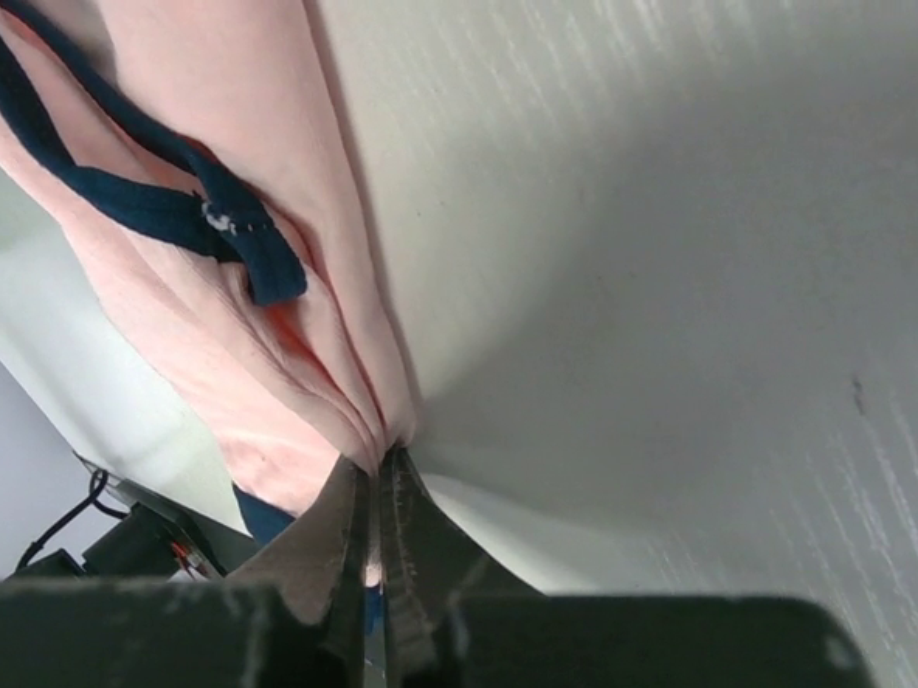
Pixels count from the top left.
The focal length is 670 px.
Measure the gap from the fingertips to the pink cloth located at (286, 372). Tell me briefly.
The distance from the fingertips to the pink cloth located at (286, 372) is 38 mm.
